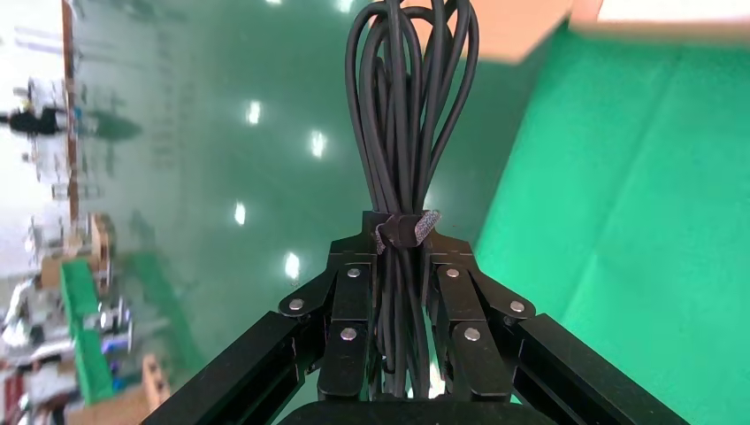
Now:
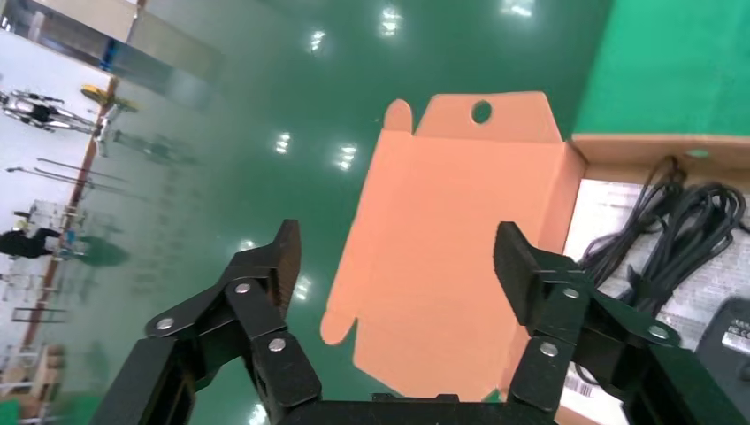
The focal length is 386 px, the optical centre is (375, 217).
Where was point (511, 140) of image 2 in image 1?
out of view
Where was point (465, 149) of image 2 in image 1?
out of view
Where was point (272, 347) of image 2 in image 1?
on the gripper
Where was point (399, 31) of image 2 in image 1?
out of view
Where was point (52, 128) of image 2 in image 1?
out of view
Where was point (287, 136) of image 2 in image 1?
out of view
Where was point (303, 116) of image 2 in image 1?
out of view
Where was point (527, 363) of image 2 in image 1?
on the gripper
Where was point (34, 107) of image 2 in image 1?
out of view
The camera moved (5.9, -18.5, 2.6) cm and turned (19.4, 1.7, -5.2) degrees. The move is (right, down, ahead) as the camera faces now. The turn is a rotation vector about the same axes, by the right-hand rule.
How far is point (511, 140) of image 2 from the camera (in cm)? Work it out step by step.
In image 1: out of view, so can't triangulate
Depth by eye ≈ 39.2 cm
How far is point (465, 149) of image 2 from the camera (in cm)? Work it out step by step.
In image 1: out of view, so can't triangulate
Depth by eye ≈ 42.6 cm
